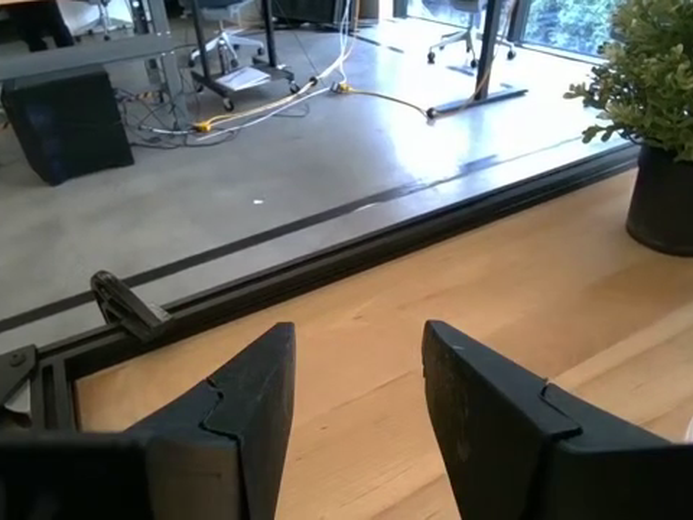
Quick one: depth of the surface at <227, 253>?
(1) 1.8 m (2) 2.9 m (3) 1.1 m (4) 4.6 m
(1) 1.8 m
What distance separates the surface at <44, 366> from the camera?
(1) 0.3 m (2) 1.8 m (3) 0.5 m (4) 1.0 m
(1) 0.3 m
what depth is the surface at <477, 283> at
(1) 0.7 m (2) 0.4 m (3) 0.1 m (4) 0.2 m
(2) 0.4 m
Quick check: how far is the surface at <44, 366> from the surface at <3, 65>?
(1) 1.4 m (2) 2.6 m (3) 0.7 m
(2) 2.6 m
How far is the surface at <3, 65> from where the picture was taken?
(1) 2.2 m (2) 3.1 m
(1) 2.2 m
